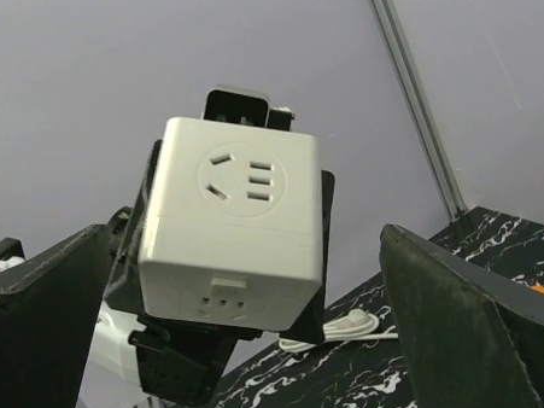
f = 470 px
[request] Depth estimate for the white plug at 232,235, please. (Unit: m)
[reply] 0.152m
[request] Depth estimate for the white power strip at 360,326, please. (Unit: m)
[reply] 0.780m
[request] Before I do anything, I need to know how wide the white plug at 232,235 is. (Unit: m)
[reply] 0.058m
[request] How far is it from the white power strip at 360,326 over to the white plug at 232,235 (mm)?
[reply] 695mm
